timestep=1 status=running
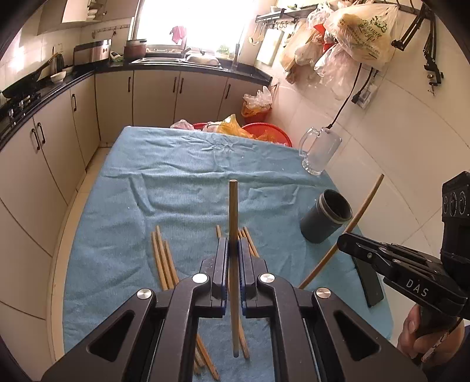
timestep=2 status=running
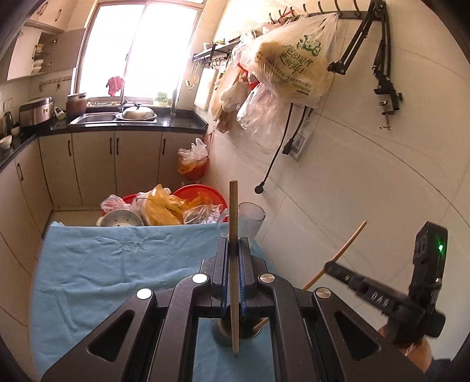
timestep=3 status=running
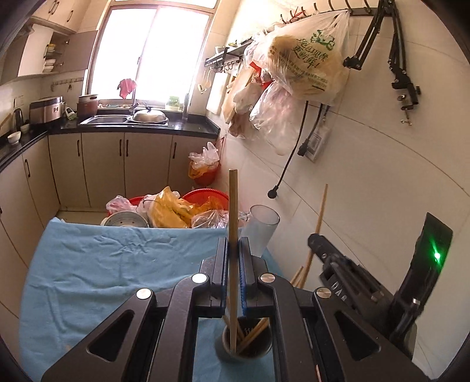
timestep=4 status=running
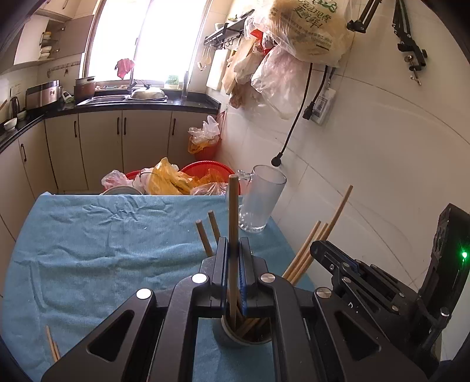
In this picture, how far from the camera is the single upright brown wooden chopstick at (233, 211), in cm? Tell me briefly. Depth: 12.4 cm.
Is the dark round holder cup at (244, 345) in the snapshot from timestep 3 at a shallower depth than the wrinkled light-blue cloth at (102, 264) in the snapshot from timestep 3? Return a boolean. true
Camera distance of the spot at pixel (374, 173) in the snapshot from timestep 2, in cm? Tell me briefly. 34.5 cm or so.
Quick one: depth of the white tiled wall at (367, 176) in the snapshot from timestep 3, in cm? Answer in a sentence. The depth is 35.7 cm.
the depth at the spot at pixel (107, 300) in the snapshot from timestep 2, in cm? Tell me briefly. Looks like 28.5 cm.
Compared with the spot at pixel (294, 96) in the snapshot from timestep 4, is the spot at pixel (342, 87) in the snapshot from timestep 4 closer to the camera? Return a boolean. true
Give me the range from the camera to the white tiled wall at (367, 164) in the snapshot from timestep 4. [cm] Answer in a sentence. It's about 33.9 cm away.
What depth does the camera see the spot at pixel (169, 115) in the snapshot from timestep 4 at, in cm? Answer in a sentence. I'd say 113.6 cm.
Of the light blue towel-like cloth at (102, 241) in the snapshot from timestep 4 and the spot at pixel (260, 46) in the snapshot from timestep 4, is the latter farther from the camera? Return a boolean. true
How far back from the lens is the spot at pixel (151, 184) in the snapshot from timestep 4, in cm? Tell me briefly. About 71.1 cm from the camera.
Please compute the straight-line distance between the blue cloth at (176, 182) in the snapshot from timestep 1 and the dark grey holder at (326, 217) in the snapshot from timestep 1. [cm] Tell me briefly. approx 31.8 cm
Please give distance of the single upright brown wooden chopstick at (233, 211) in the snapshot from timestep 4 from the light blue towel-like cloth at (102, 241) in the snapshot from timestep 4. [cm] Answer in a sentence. It comes to 33.3 cm.
